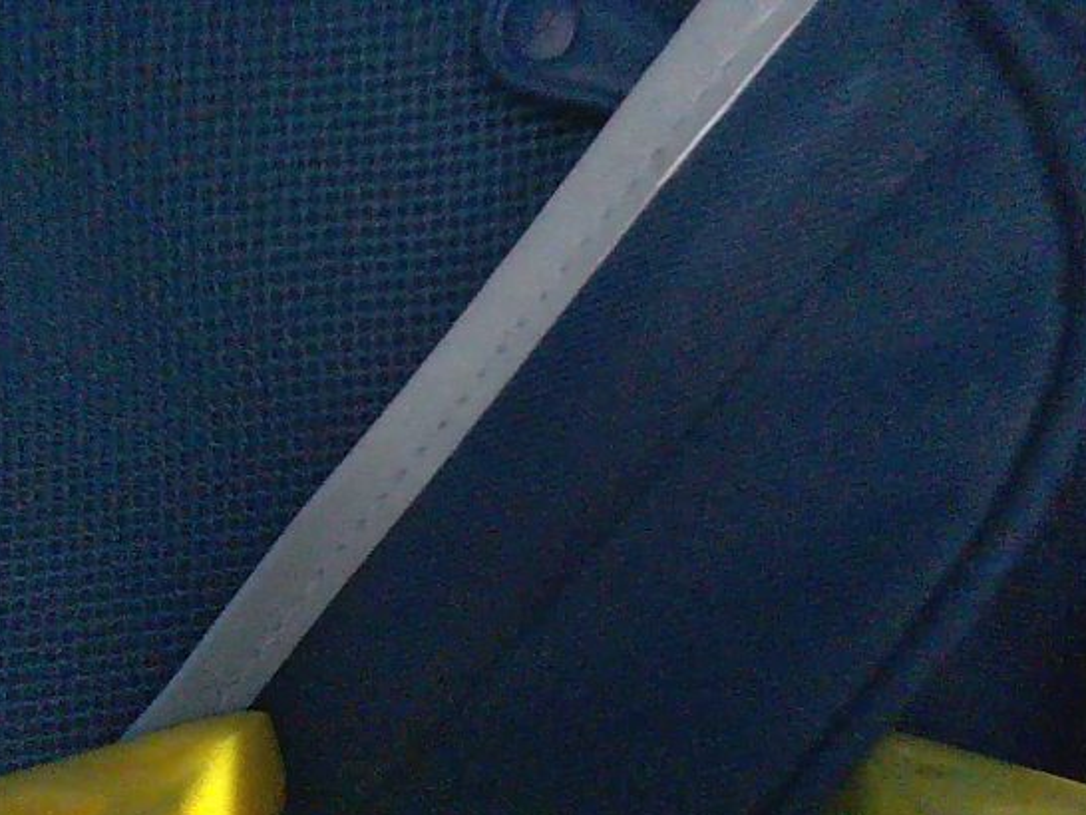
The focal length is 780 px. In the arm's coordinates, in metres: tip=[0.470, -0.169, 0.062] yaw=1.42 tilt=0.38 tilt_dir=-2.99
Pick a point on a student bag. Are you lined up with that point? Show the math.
Student bag: pixel (693, 497)
Where the gripper would land: (543, 760)
Error right in the image ≈ 0.017 m
Error up in the image ≈ 0.032 m
Image right, in the arm's axes = (cos(yaw), sin(yaw)) = (cos(1.42), sin(1.42)) = (0.150, 0.989)
Image up, in the arm's axes = (-sin(yaw), cos(yaw)) = (-0.989, 0.150)
Move = error right × image right + error up × image up = 0.017 × (0.150, 0.989) + 0.032 × (-0.989, 0.150) = (-0.029, 0.022) m
New position = tip + move = (0.470, -0.169) + (-0.029, 0.022) = (0.441, -0.147) m
Distance to move = √((-0.029)² + 0.022²) = 0.036 m
Lined up (within 0.02 m)? 0.036 ≥ 0.02, so no
